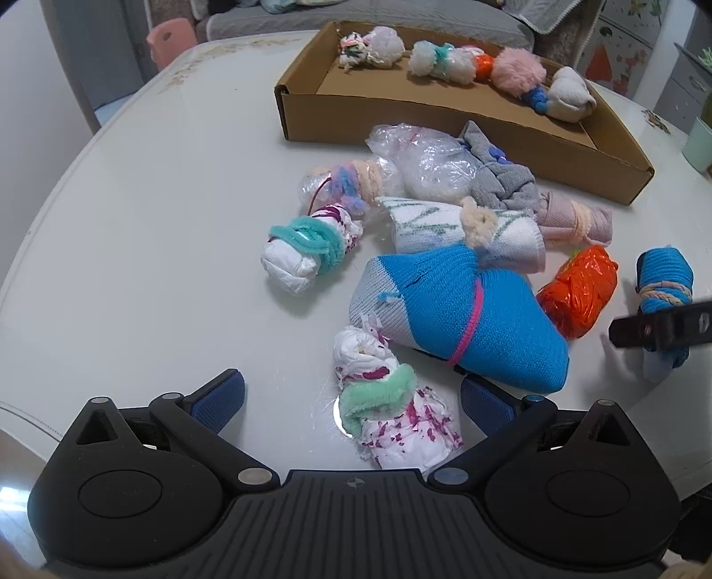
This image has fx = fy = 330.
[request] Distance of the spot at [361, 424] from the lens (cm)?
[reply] 13.0 centimetres
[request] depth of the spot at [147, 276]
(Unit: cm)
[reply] 17.5 centimetres
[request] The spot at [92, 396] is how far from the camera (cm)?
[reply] 13.8 centimetres
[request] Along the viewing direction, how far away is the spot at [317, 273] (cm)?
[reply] 17.0 centimetres
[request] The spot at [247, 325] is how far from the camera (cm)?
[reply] 16.2 centimetres
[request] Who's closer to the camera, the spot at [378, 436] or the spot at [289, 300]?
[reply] The spot at [378, 436]
